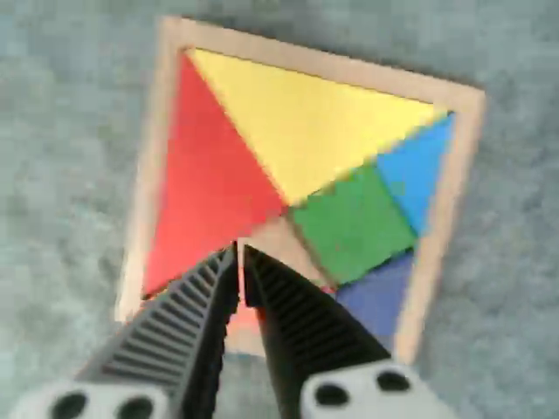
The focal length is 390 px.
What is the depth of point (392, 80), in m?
0.142
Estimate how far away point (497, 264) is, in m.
0.154
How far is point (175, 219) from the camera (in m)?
0.160
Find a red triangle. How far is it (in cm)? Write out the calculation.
Pixel: (218, 192)
Endpoints: (166, 174), (277, 192)
Apparent size = √((277 − 166)² + (192 − 174)²) = 112 px
Actual size ≈ 4.5 cm
Distance = focal length × actual size ÷ apparent size = 390 × 4.5 ÷ 112 = 15.7 cm
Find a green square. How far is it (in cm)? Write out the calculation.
Pixel: (352, 223)
Endpoints: (312, 250), (393, 201)
Apparent size = √((393 − 312)² + (250 − 201)²) = 95 px
Actual size ≈ 3.6 cm
Distance = focal length × actual size ÷ apparent size = 390 × 3.6 ÷ 95 = 14.8 cm
